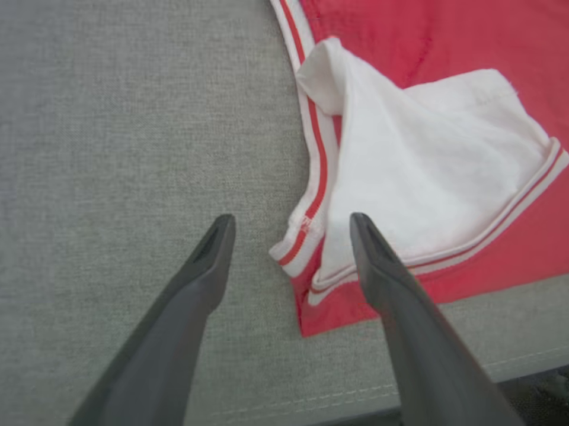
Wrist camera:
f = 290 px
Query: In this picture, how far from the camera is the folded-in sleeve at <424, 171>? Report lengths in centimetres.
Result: The folded-in sleeve at <424, 171> sits about 13.6 cm away.
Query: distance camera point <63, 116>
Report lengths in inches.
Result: Roughly 4.6 in from the viewpoint.
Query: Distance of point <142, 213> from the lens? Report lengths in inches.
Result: I'd estimate 4.6 in.
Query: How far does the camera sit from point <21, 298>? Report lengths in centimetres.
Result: I'd say 10.6 cm.
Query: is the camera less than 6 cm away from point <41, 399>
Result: no
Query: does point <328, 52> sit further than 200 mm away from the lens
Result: no
